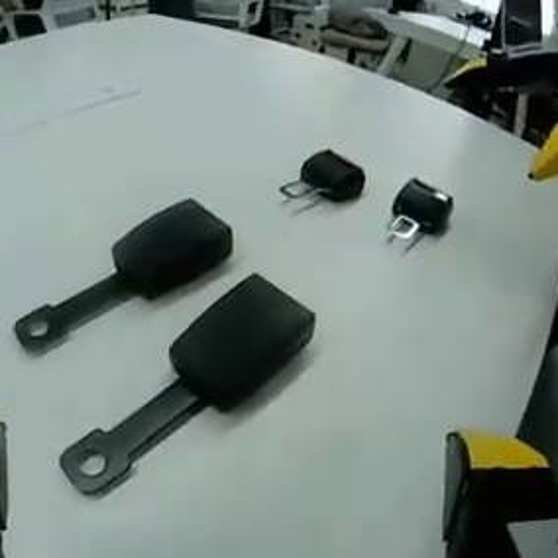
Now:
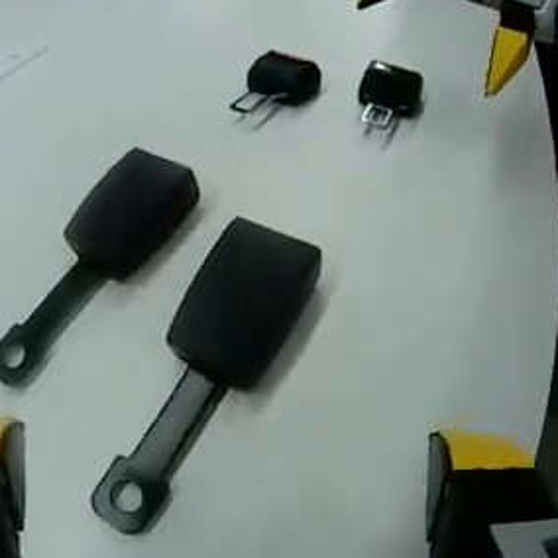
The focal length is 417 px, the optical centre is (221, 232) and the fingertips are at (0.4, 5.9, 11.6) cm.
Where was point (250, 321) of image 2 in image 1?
[242, 354]
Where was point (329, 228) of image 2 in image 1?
[331, 306]
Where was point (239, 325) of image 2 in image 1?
[233, 354]
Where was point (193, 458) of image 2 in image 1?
[160, 450]
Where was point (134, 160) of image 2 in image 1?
[187, 208]
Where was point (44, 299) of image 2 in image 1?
[78, 293]
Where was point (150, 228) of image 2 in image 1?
[184, 265]
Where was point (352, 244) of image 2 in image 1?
[347, 323]
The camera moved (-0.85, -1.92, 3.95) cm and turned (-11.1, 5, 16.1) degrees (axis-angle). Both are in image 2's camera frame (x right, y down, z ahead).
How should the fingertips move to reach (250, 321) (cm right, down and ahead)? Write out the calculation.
In image 1: (242, 354)
Lens distortion: small
Without the rotation = (242, 354) rotated by (11.1, -5, -16.1) degrees = (227, 266)
Shift in y = 266 - 321 = -55 px
Pixels from centre = 266 - 232 = 34 px
Depth = (focal length × move down - pixels from centre × move ahead) / shift = (417 × (-1.92) - 34 × 3.95) / (-55) = (-800.64 - 134.3) / (-55) = -934.94 / (-55) = 17.0 cm
Right of the camera = (x - centre x) × depth / focal length = (250 - 221) × 17.0 / 417 = 1.2 cm
Down from the camera = (y - centre y) × depth / focal length = (321 - 232) × 17.0 / 417 = 3.6 cm
Offset = (right, down, depth) - fingertips = (1.2, 3.6, 17.0) - (0.4, 5.9, 11.6) = (0.8, -2.3, 5.4) cm
Is that point where the fingertips would close? no
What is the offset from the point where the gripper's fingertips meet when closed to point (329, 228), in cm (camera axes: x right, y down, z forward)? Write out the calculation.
In image 1: (331, 306)
Lens distortion: too large to triangulate
Depth ≈ 23.3 cm
Right of the camera ≈ 6.2 cm
Down from the camera ≈ -0.2 cm
Offset = (right, down, depth) - fingertips = (6.2, -0.2, 23.3) - (0.4, 5.9, 11.6) = (5.8, -6.1, 11.7) cm
Is that point where the fingertips would close? no
